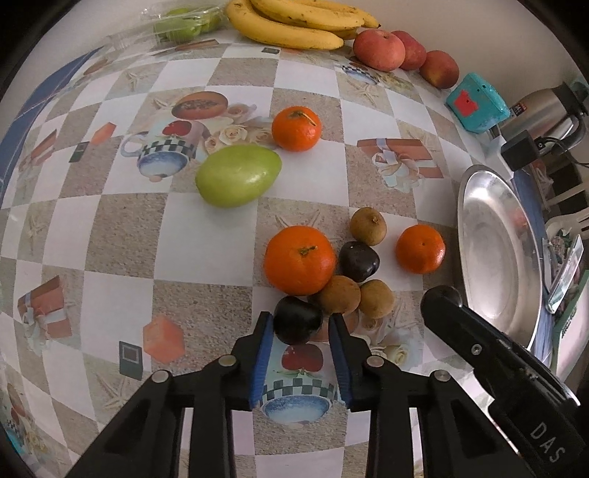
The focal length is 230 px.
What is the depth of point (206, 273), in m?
0.134
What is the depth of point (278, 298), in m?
0.140
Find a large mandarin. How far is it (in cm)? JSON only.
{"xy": [300, 259], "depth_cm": 11.5}
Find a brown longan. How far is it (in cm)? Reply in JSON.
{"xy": [339, 294], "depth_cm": 12.8}
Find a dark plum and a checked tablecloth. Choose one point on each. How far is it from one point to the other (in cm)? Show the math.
Dark plum: at (296, 324), depth ≈ 12.0 cm
Checked tablecloth: at (122, 235), depth ≈ 12.4 cm
Offset across the image ≈ 13.5 cm
Depth offset = 12.4 − 12.0 = 0.4 cm
Distance = √(offset across the image² + depth offset²) = √(13.5² + 0.4²) = 13.5 cm
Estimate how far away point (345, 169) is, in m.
0.170
